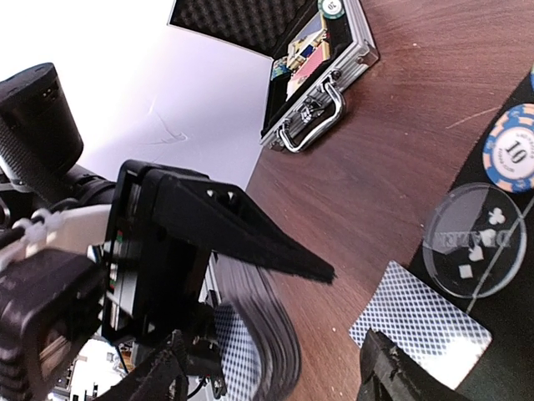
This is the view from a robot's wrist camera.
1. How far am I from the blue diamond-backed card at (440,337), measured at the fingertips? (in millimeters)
96 mm.
